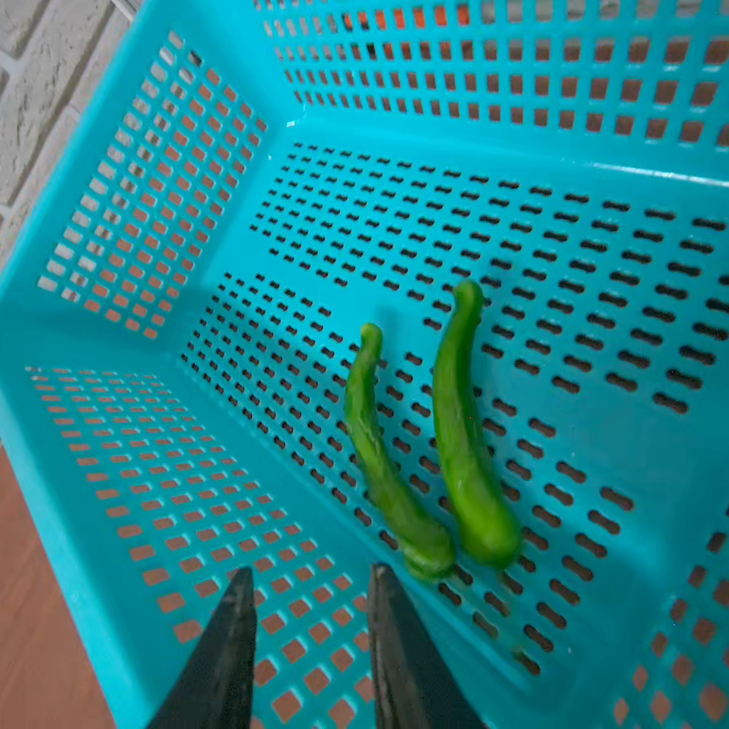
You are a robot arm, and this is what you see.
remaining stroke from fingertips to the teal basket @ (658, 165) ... 11.2 cm.
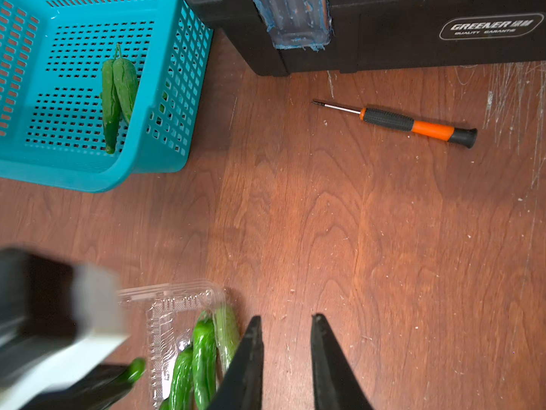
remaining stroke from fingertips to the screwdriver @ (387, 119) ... 17.1 cm.
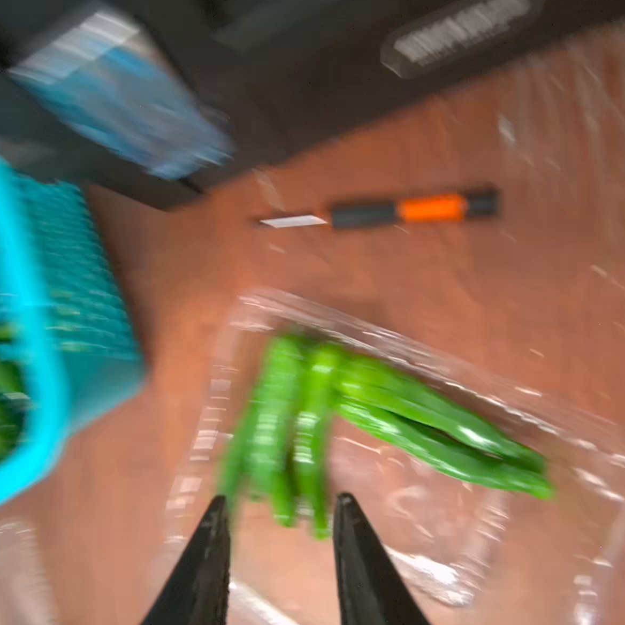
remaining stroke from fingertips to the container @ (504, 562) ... 5.2 cm.
